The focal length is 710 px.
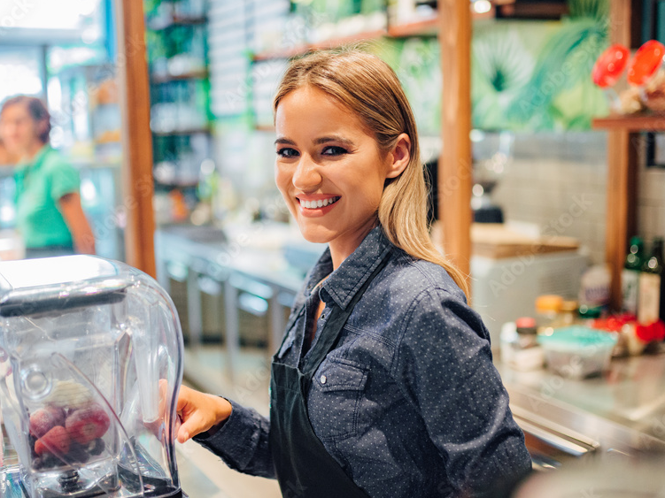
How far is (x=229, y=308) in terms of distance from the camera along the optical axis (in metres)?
4.34

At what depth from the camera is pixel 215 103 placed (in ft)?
20.6

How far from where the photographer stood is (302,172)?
1.21 m

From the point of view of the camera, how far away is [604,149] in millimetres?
3028

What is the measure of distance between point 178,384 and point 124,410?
9cm

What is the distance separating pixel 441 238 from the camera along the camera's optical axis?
2.82 meters

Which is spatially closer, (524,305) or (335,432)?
(335,432)

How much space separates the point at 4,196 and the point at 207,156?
3.97m

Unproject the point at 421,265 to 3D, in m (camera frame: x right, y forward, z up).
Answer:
(0.15, 1.20, -0.03)

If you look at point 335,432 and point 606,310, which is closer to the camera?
point 335,432

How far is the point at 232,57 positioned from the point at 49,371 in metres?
5.31

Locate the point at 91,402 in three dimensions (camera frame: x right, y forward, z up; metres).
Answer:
(-0.36, 1.05, -0.23)

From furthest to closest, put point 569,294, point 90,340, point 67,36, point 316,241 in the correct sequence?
point 569,294 > point 67,36 > point 316,241 > point 90,340

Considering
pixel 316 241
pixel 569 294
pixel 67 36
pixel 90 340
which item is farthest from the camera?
pixel 569 294

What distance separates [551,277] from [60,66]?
6.92 feet

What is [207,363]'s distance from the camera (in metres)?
4.67

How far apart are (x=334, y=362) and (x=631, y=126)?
67.1 inches

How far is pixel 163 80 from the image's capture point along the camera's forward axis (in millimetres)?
6445

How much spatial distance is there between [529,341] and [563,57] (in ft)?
4.54

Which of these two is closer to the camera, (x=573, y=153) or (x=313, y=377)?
(x=313, y=377)

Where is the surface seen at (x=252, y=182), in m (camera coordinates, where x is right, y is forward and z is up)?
(-0.64, 5.72, 0.54)

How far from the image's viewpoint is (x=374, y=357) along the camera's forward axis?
3.81 feet

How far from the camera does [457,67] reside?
2.61 metres
